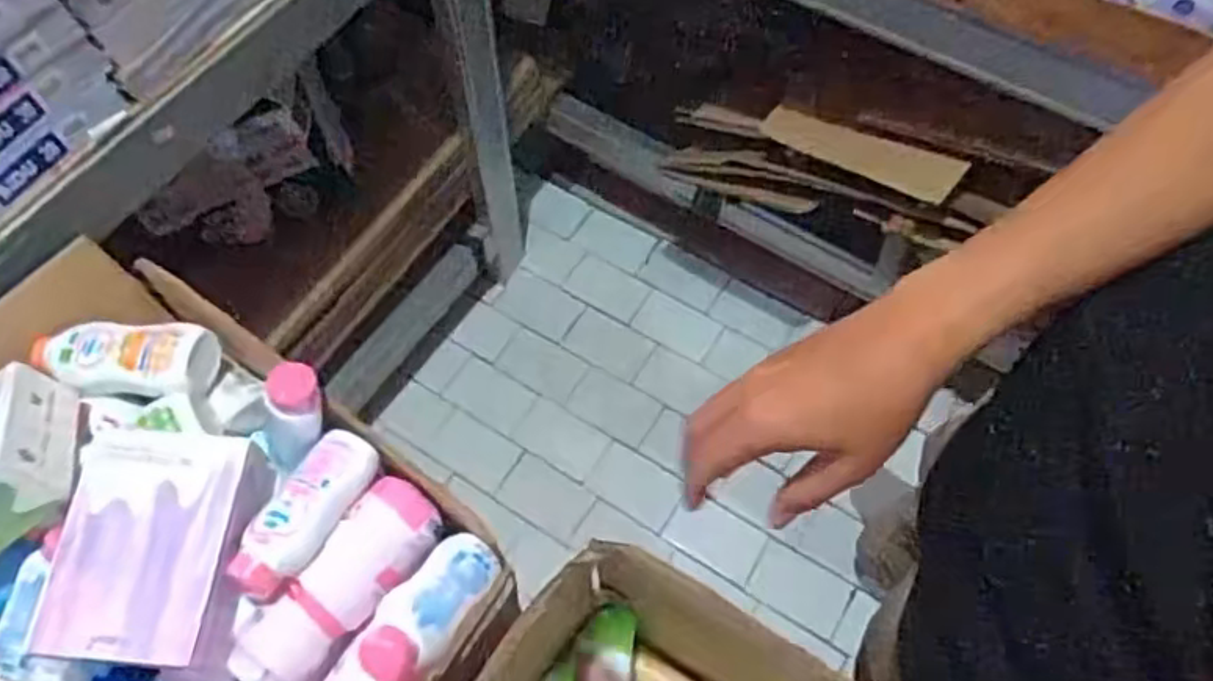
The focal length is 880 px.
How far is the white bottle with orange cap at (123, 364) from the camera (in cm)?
69.9
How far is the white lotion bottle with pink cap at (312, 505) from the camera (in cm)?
59.7
